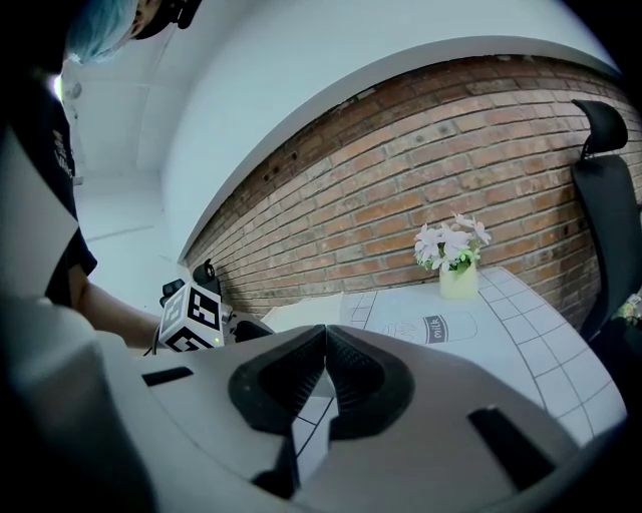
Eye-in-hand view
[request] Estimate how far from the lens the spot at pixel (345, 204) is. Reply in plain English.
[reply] About 21.0 inches.
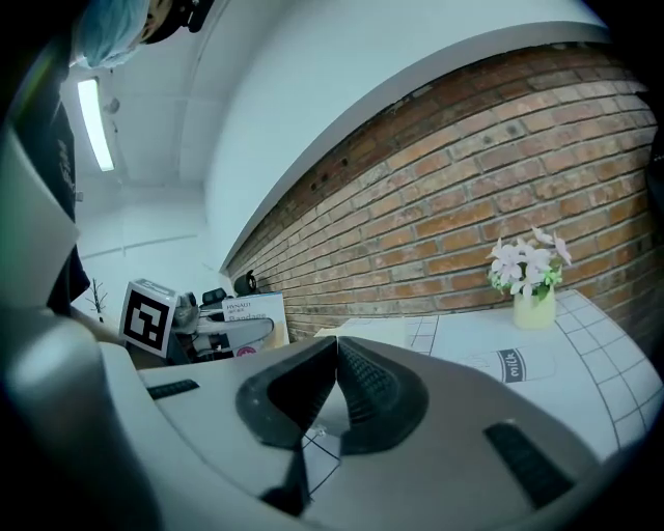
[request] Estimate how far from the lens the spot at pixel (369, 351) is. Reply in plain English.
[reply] About 3.3 inches.
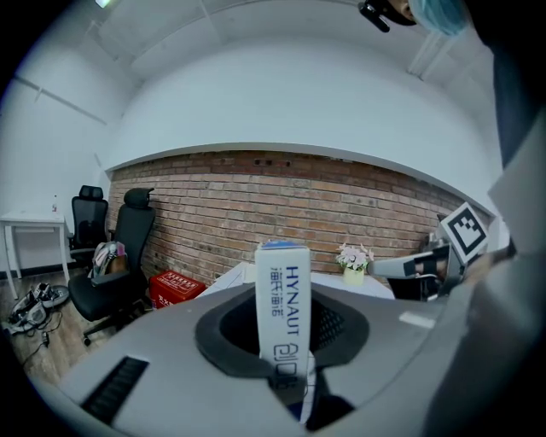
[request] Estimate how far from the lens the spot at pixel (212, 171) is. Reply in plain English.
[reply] About 32.0 inches.
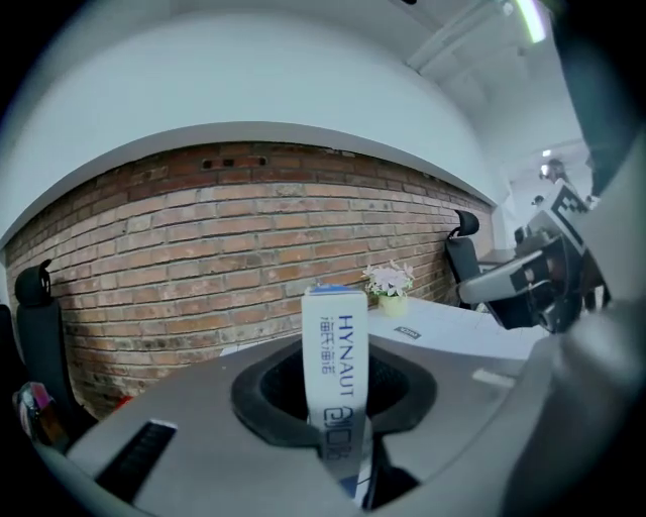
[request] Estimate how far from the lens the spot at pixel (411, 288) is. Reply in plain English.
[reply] About 29.3 inches.
